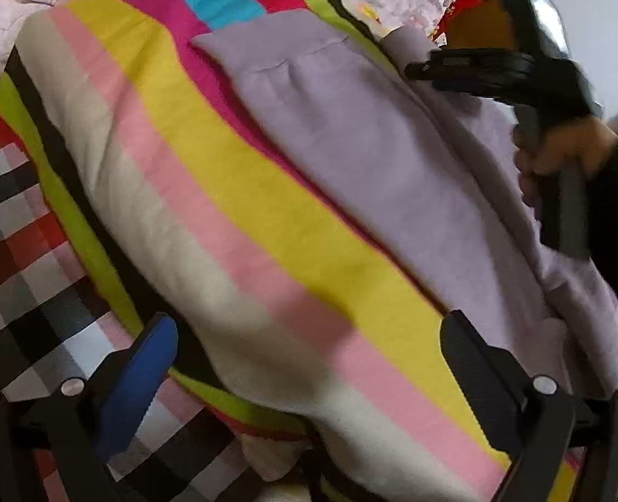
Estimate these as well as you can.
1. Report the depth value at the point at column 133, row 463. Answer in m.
Approximately 0.213 m.
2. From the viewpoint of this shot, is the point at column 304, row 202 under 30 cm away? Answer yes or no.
Yes
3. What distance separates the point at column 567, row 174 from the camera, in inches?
Roughly 7.3 in from the viewpoint.
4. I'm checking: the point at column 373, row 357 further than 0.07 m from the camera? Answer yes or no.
Yes
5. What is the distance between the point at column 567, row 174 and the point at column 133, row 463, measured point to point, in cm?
40.3 cm or so.
